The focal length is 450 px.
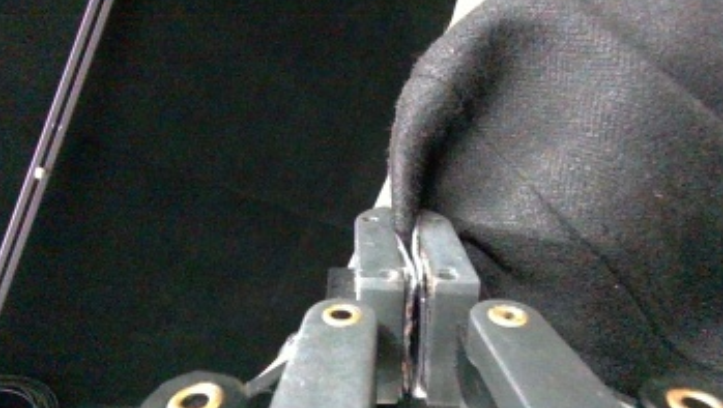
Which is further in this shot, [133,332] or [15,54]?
[133,332]

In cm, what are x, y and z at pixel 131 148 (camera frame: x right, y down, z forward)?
(-53.8, -13.0, 105.0)

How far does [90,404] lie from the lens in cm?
121.9

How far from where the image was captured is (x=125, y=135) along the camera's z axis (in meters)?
1.03

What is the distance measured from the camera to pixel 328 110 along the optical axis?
1229 mm

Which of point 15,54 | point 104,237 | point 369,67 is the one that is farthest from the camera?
point 369,67

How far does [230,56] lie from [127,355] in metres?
0.85

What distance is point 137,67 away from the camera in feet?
3.28

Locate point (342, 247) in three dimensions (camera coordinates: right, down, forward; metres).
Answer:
(-0.058, 0.136, 1.401)

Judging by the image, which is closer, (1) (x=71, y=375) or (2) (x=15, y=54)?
(2) (x=15, y=54)

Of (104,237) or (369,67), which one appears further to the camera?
(369,67)

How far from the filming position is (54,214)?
1.02 metres

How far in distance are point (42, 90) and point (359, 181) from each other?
793 mm

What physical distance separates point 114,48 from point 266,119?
0.36 meters

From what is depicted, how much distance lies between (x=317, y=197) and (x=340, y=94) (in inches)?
11.74

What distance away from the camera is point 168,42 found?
39.84 inches

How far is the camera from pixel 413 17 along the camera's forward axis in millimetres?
1247

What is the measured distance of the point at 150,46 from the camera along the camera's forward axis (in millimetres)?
999

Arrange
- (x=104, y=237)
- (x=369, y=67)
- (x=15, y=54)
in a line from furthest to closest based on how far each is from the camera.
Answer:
(x=369, y=67)
(x=104, y=237)
(x=15, y=54)

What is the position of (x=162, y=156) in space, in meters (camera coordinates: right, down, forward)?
(-0.481, -0.115, 1.086)

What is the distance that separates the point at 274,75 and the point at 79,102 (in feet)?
1.44

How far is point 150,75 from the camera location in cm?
101.8

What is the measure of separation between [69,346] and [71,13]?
0.81 meters
